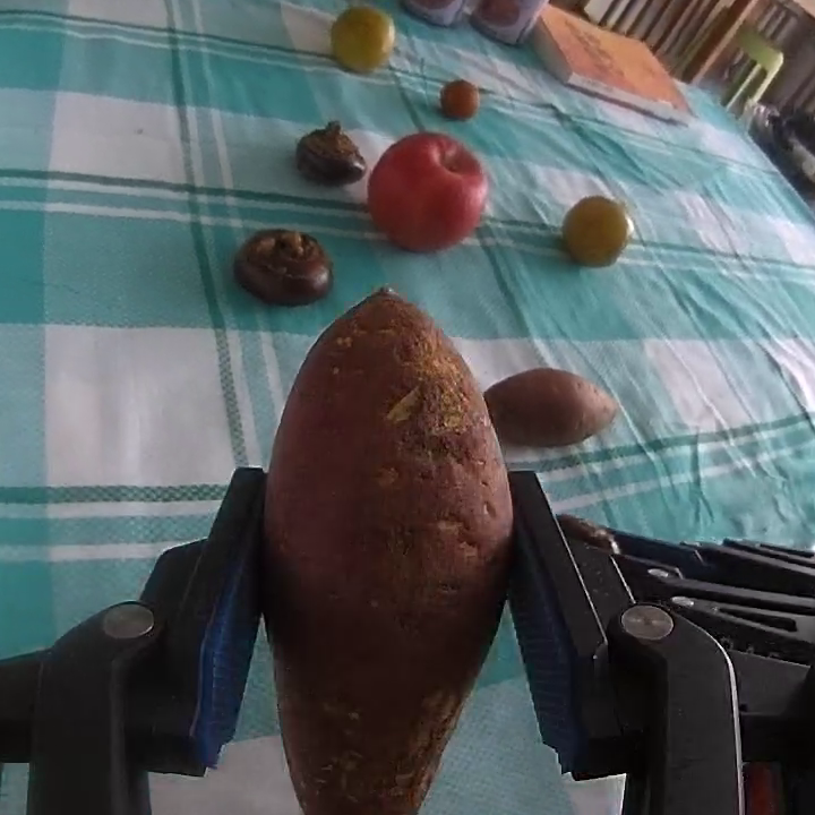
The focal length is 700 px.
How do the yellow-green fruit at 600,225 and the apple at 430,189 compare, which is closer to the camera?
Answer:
The apple.
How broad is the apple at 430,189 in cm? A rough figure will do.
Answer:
7 centimetres.
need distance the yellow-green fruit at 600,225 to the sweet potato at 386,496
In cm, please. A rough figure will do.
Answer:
38 centimetres.
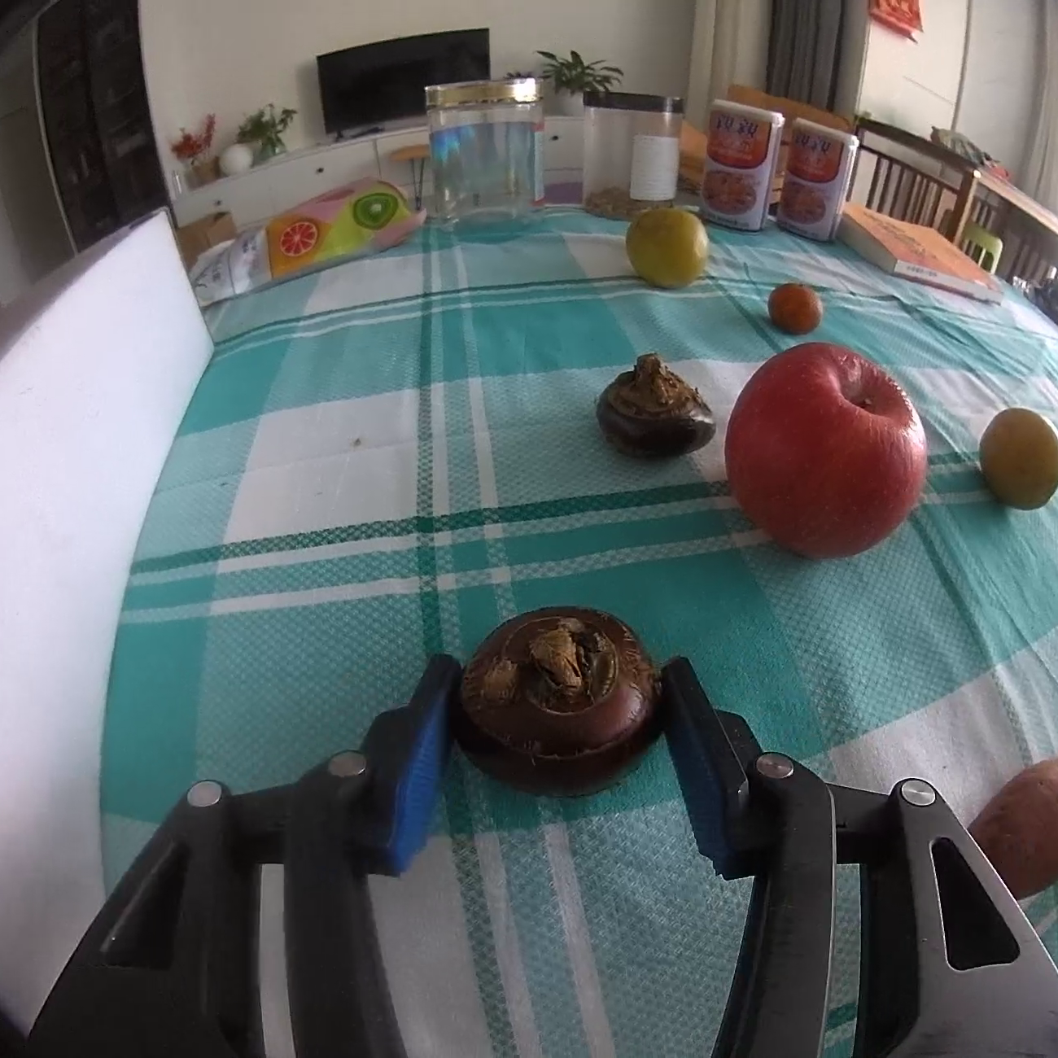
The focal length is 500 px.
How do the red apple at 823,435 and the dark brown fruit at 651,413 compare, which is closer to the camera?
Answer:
The red apple.
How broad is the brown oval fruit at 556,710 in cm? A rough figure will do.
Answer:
4 centimetres.
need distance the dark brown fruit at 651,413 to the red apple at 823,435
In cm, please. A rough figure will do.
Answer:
6 centimetres.
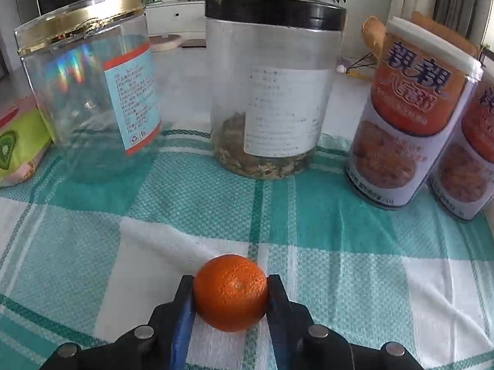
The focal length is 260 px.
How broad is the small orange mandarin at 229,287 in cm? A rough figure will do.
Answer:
3 centimetres.
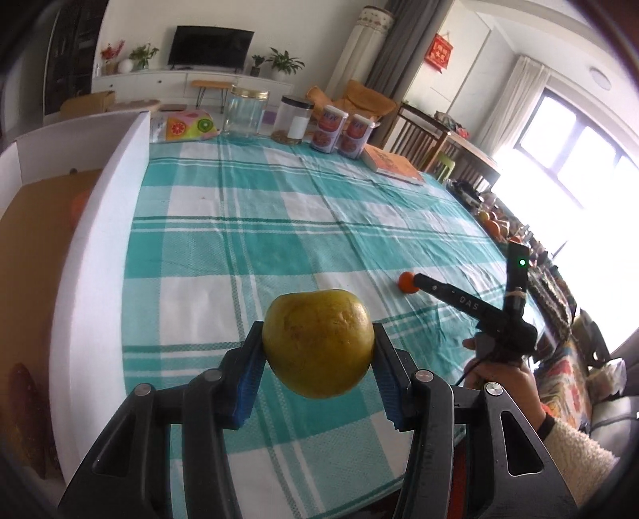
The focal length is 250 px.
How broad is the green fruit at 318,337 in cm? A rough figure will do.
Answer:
5 centimetres.
